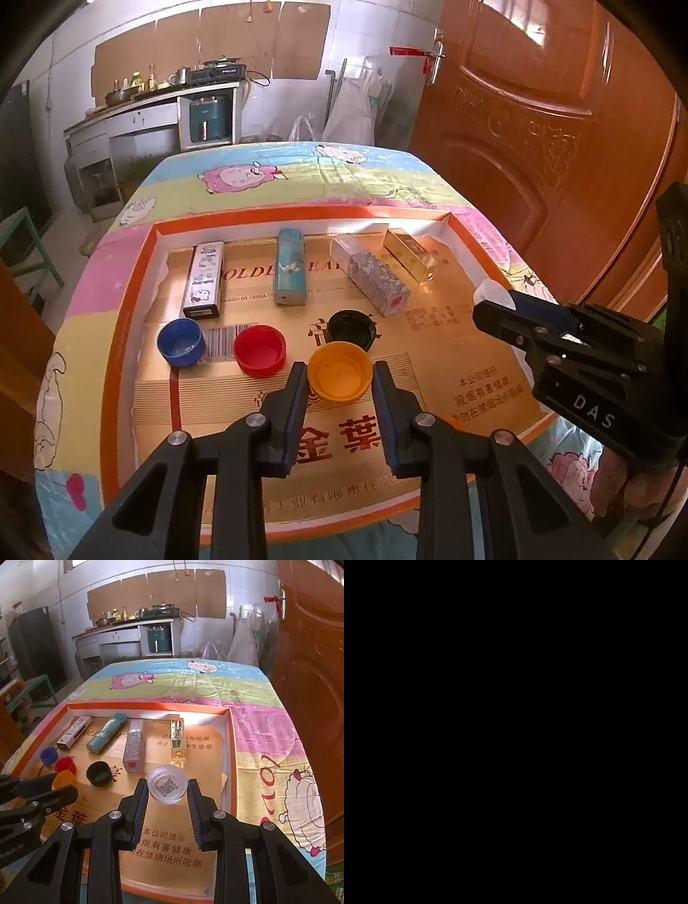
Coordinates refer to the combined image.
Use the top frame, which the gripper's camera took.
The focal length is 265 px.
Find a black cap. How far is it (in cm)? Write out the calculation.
Position in the image: (352, 330)
Edge pixels: (326, 324), (378, 334)
Span in pixels = √((378 - 326)² + (334 - 324)²) = 53 px
Real span ≈ 3.2 cm
Depth = focal length · real span / span in pixels = 265 · 3.2 / 53 = 16.0 cm
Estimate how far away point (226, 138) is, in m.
1.24
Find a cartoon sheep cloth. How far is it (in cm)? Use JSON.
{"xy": [276, 176], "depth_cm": 33.2}
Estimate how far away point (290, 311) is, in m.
0.18
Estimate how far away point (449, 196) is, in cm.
38.7
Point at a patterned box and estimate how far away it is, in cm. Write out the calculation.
Position in the image: (370, 276)
Edge pixels: (356, 286), (382, 261)
Span in pixels = √((382 - 356)² + (286 - 261)²) = 36 px
Real span ≈ 2.7 cm
Depth = focal length · real span / span in pixels = 265 · 2.7 / 36 = 19.9 cm
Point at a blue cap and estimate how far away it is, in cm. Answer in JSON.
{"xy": [181, 343], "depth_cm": 14.2}
